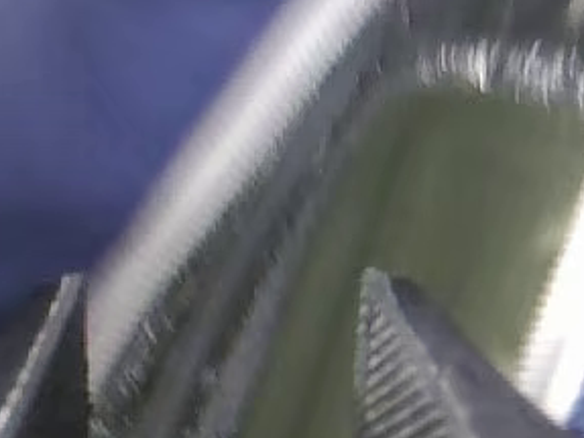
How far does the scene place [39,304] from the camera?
0.352 feet

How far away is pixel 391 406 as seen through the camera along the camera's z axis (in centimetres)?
10.2

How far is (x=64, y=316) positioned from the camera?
0.340 feet

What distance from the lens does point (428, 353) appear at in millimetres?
98

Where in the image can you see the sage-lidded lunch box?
[436,271]
